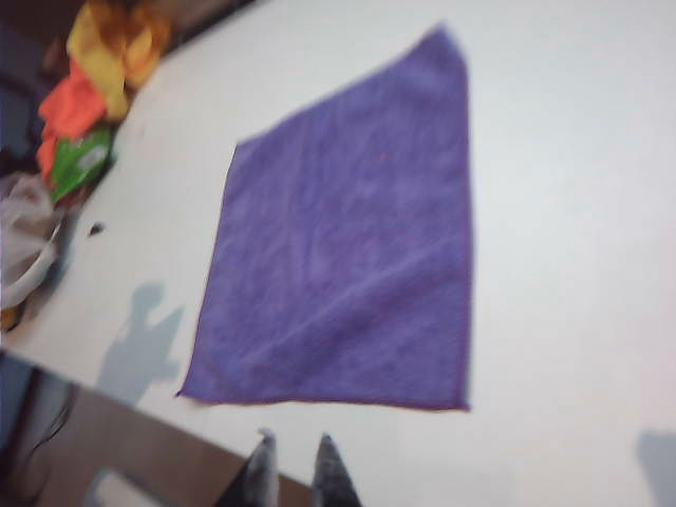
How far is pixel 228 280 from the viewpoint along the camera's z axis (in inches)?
18.56

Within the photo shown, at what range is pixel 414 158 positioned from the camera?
36.3cm

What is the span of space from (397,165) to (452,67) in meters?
0.086

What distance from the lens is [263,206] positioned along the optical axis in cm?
47.6

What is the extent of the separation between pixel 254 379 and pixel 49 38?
3.470 ft

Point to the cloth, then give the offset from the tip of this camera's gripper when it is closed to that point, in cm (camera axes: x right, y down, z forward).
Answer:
(359, 274), offset (2.1, -2.1, 26.2)

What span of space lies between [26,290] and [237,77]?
0.499 meters

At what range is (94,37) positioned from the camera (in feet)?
2.741

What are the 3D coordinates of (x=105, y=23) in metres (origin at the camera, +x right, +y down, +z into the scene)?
(-0.422, -0.404, 0.852)

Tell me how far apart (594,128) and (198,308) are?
1.271 feet

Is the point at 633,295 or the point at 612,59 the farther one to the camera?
the point at 612,59

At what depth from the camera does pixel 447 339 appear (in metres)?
0.291

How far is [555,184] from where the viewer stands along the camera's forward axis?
0.924ft

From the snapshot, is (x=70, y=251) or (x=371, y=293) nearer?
(x=371, y=293)

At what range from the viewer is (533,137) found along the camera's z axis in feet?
0.992

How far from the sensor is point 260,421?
378 mm

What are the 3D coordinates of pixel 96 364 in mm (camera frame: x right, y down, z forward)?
(-313, 143, 611)
